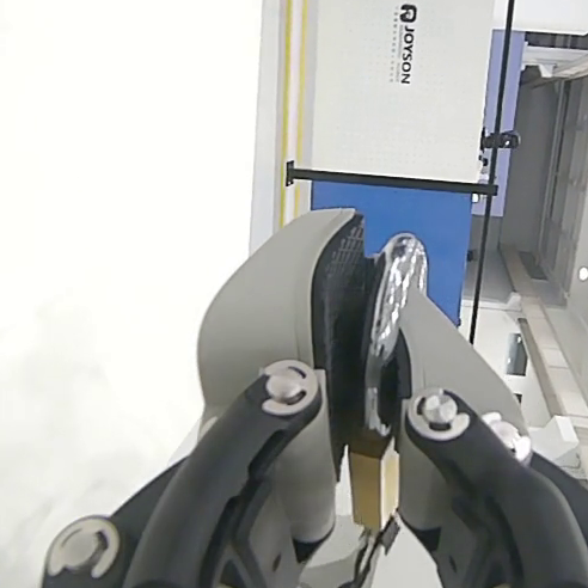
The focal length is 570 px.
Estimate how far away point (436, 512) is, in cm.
9.3
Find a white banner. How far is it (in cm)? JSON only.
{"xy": [400, 23], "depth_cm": 322.1}
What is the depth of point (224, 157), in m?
0.56
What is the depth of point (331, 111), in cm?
340.1
